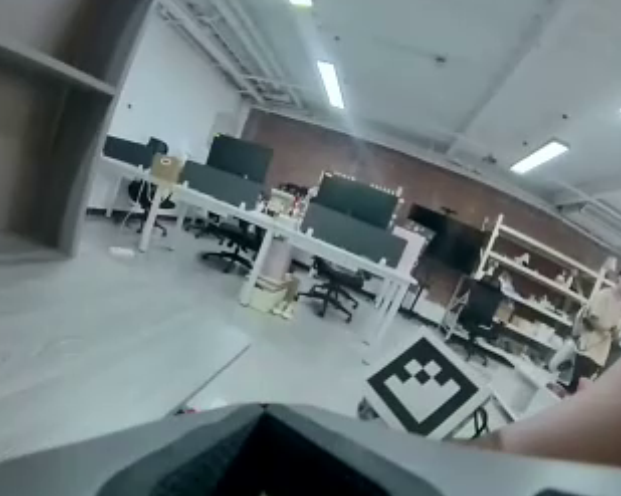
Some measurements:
- distance camera to the surface at (x=386, y=223) (m): 2.13
- range to the surface at (x=509, y=300) (m): 3.91
- the surface at (x=111, y=290) z distance from camera (m): 0.36
- more remote of the surface at (x=320, y=326) and the surface at (x=509, y=310): surface at (x=509, y=310)
- more distant: the surface at (x=471, y=316) or the surface at (x=244, y=326): surface at (x=471, y=316)
- dist the surface at (x=320, y=326) to the surface at (x=509, y=300) (m): 2.96
- spatial distance the surface at (x=111, y=290) to the surface at (x=386, y=223) (m): 1.96
